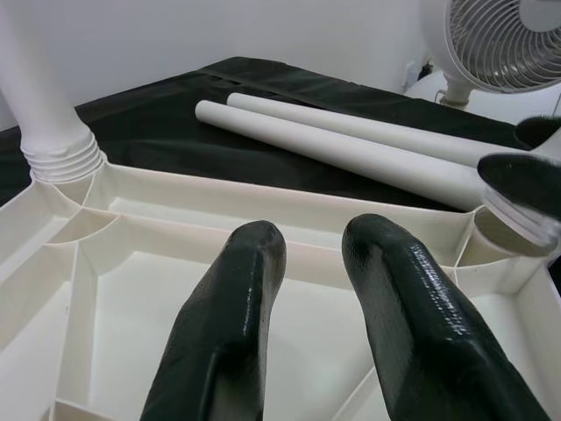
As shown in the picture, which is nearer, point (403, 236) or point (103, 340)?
point (403, 236)

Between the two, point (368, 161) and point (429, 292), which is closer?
point (429, 292)

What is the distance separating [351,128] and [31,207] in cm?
29.7

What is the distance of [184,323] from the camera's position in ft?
0.20

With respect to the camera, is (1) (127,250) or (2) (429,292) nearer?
(2) (429,292)

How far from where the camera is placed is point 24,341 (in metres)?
0.20

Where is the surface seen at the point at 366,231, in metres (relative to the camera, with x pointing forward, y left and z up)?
(0.085, -0.020, -0.005)

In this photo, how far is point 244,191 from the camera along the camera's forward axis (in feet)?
0.85

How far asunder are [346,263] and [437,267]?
33mm

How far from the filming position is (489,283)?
8.26 inches

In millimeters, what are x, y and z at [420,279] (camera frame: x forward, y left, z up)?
(66, -25, -13)

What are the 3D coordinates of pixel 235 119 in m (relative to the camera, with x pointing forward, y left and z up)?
(0.418, 0.058, 0.105)

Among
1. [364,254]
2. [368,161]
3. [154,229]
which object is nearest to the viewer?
[364,254]

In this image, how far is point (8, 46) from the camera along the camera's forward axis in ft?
0.72

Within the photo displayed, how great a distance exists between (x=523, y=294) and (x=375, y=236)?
17.8cm

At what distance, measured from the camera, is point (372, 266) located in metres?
0.08

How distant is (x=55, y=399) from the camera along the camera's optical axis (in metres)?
0.15

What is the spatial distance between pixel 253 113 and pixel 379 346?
0.37 meters

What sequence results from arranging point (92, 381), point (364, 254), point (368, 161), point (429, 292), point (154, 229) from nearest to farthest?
point (429, 292) < point (364, 254) < point (92, 381) < point (154, 229) < point (368, 161)

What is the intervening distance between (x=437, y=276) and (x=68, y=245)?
23.2 cm

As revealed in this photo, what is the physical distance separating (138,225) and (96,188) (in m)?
0.06

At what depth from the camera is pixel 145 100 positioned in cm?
51.1

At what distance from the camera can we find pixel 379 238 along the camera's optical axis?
8.0cm
